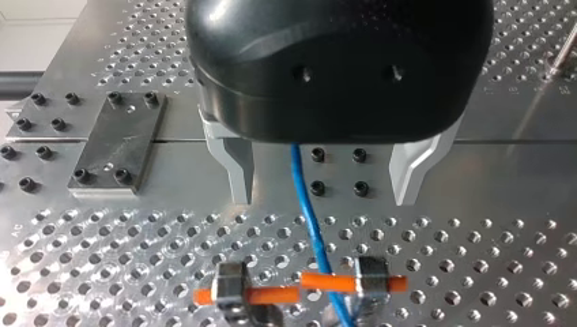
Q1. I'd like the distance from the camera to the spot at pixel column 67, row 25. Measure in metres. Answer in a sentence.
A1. From the viewpoint of this photo, the spot at pixel column 67, row 25 is 1.633m away.

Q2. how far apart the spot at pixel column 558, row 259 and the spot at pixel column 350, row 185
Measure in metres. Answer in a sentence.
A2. The actual distance between the spot at pixel column 558, row 259 and the spot at pixel column 350, row 185 is close to 0.134m.

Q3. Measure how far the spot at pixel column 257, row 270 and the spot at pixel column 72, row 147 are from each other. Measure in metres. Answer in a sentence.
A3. The actual distance between the spot at pixel column 257, row 270 and the spot at pixel column 72, row 147 is close to 0.185m.

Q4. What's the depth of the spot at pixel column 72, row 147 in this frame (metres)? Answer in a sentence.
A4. Looking through the camera, the spot at pixel column 72, row 147 is about 0.326m away.

